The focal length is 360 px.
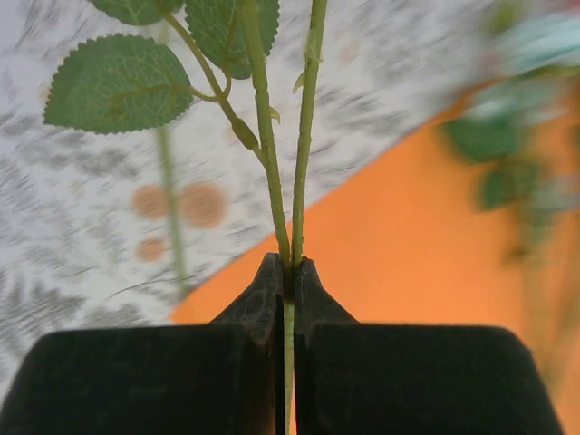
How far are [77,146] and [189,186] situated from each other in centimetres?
8.9

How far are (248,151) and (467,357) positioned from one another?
28.0 cm

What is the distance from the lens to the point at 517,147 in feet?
0.991

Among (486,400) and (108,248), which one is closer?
(486,400)

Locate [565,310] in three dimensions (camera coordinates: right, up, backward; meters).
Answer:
(0.306, -0.101, -0.386)

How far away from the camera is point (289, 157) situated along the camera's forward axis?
30.6 cm

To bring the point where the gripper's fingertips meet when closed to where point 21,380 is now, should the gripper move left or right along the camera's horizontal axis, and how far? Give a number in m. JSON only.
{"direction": "left", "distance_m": 0.024}

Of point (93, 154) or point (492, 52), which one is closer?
point (93, 154)

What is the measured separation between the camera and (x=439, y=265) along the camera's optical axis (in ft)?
1.145

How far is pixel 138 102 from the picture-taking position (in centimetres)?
27.4

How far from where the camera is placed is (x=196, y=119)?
0.287 m

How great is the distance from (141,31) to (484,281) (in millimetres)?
389

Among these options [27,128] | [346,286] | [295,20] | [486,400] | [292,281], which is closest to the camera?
[486,400]

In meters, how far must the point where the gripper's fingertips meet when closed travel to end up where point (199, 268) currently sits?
0.171

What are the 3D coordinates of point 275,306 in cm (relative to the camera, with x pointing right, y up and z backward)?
(-0.3, -2.3, -9.1)

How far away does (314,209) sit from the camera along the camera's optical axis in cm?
31.6

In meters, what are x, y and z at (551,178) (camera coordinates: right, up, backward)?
(0.251, 0.038, -0.332)

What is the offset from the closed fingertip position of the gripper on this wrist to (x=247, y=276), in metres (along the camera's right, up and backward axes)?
(-0.035, -0.032, -0.161)

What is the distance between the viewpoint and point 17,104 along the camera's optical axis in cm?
26.0

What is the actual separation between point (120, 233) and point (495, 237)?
35.5 centimetres

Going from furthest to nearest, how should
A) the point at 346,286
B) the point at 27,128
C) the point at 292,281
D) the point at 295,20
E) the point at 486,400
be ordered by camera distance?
the point at 346,286
the point at 295,20
the point at 27,128
the point at 292,281
the point at 486,400

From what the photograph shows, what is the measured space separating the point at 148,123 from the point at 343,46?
177 millimetres

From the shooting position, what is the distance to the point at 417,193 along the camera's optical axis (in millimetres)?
335

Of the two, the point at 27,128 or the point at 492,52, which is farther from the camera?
the point at 492,52

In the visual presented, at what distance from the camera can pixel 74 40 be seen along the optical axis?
0.263m

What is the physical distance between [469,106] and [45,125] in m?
0.365

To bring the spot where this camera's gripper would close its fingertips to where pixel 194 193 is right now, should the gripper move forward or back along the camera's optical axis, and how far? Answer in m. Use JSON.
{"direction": "forward", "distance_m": 0.144}
